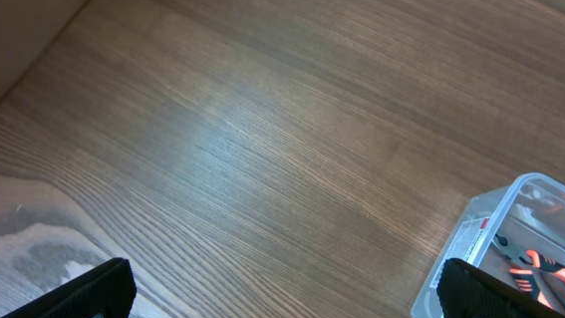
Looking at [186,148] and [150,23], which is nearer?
[186,148]

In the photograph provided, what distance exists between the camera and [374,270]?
0.365 meters

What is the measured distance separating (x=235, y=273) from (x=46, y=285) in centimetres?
22.0

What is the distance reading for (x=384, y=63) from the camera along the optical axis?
0.425 meters

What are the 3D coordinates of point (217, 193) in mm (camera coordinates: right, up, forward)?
(-78, -42, 391)

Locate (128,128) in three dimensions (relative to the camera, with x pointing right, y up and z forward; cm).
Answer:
(-19.7, 3.9, 41.5)

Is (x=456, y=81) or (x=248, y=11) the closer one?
(x=456, y=81)

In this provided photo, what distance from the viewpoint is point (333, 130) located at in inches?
15.95

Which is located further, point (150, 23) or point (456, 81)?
point (150, 23)

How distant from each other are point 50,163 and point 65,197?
5.0 cm

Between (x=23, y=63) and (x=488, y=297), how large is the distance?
554mm

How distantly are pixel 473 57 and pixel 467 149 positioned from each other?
0.129 meters

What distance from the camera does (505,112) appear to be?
403 mm

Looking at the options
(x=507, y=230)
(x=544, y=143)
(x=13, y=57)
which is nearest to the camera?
(x=507, y=230)

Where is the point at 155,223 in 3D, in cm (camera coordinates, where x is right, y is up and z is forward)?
(-15.0, -7.7, 38.6)

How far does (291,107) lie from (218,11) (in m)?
0.176

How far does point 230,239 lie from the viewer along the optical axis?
378 mm

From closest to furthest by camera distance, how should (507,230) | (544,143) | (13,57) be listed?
1. (507,230)
2. (544,143)
3. (13,57)

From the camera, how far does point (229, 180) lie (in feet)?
1.294

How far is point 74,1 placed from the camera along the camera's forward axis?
449 mm

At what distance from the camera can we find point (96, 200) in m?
0.395

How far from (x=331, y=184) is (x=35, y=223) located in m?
0.359

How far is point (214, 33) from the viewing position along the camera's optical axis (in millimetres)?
443
